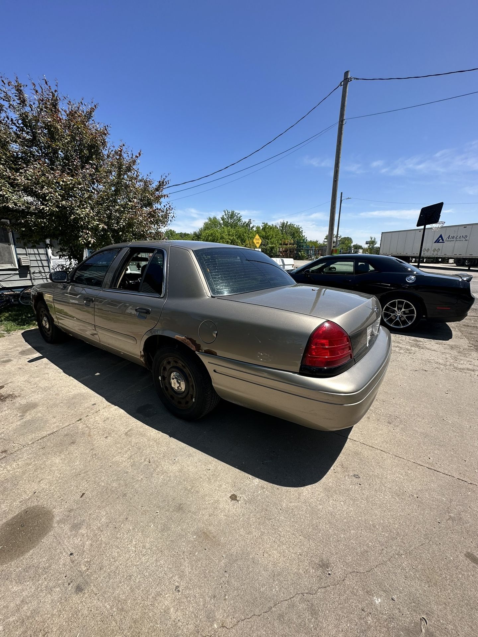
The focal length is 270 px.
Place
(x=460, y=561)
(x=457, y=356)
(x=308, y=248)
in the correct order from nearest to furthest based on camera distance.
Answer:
1. (x=460, y=561)
2. (x=457, y=356)
3. (x=308, y=248)

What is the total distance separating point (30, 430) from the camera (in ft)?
8.04

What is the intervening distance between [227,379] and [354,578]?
1292 mm

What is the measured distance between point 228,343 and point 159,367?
0.96 meters

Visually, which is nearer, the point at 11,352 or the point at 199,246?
the point at 199,246

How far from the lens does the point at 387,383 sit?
129 inches

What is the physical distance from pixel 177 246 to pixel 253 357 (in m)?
1.42

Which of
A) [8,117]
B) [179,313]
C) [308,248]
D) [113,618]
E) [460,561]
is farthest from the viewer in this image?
[308,248]

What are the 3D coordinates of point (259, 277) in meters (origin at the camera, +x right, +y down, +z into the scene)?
(0.21, -0.42, 2.79)

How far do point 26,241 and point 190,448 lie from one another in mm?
6300

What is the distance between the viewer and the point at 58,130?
5.77 meters

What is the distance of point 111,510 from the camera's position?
1.69 metres

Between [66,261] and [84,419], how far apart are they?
8239 millimetres

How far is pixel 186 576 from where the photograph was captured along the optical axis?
1.36 meters

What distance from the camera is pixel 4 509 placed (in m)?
1.70

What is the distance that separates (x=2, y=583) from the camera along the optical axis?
1.31m

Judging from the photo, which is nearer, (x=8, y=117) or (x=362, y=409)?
(x=362, y=409)

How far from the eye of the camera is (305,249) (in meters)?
62.1

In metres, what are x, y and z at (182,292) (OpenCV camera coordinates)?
(-0.50, -0.23, 2.39)

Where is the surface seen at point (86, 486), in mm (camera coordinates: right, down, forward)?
(-1053, 1160, 1865)

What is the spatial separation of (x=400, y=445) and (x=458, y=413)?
3.07 feet

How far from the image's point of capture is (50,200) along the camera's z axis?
513 centimetres

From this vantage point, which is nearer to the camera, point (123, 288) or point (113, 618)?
point (113, 618)
